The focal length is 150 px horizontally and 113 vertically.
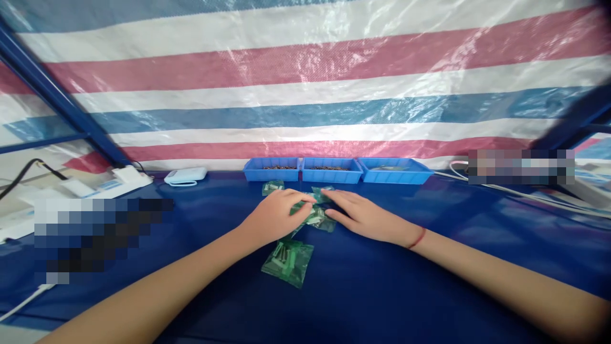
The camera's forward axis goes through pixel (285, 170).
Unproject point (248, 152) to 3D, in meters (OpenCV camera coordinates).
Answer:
(-0.122, -0.077, 0.495)

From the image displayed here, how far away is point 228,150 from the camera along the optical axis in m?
0.49

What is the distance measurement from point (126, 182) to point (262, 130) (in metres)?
0.39

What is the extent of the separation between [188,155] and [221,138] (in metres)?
0.15

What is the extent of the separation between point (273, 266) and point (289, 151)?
0.38 m

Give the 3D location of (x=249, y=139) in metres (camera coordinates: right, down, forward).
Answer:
(-0.112, -0.129, 0.465)

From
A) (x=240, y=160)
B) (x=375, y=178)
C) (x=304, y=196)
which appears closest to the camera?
(x=304, y=196)

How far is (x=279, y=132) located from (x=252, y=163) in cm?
14.5

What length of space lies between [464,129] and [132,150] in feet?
3.10

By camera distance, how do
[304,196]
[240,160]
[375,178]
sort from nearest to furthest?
1. [304,196]
2. [375,178]
3. [240,160]

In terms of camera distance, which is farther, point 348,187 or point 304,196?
point 348,187

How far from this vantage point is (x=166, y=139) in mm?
474

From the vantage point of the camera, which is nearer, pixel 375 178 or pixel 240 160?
pixel 375 178

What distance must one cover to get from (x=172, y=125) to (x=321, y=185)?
0.49 metres

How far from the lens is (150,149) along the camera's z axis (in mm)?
493

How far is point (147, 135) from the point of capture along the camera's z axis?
1.509 feet

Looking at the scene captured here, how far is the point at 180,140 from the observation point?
18.93 inches

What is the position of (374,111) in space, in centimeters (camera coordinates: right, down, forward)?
(22.7, -20.2, 38.5)

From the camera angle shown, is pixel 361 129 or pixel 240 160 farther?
pixel 240 160

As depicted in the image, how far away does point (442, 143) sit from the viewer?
15.85 inches

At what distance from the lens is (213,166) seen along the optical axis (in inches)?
20.76

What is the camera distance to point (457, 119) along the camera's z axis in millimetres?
359

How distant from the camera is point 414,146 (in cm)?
42.0
